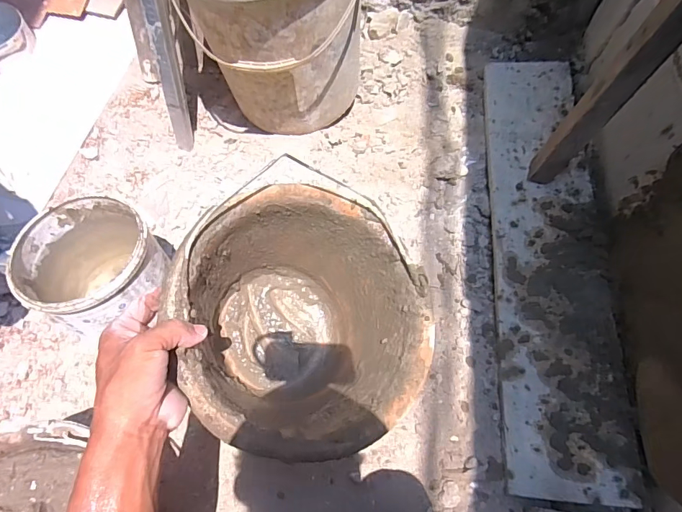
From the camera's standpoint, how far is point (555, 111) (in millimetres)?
897

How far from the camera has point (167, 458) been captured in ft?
1.896

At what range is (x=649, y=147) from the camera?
0.712 meters

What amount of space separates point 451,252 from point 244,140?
467 millimetres

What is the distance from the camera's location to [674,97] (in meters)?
0.676

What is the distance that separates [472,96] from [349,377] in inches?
28.98

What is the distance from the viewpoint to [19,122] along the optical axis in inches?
33.73

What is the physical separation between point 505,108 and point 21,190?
3.206 feet

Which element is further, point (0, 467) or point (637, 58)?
point (637, 58)

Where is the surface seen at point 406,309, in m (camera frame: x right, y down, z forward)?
(0.066, 0.055, 0.438)

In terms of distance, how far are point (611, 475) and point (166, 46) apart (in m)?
0.935

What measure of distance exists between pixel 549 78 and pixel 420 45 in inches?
11.15

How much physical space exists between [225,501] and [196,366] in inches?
12.94

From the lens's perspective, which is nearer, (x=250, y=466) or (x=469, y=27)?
(x=250, y=466)

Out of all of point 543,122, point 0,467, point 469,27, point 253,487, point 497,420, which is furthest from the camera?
point 469,27

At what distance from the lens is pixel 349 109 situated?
90.2 cm

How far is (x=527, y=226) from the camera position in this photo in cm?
78.3

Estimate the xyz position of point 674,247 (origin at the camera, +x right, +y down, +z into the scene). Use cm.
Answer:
(44.4, -0.9, 60.3)

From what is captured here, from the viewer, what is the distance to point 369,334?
482 millimetres

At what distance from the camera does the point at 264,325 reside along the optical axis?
1.728 ft

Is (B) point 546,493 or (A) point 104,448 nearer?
(A) point 104,448

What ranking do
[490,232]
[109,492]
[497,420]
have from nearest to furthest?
[109,492], [497,420], [490,232]

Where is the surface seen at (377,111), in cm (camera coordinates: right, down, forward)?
(7.6, -30.8, 93.8)
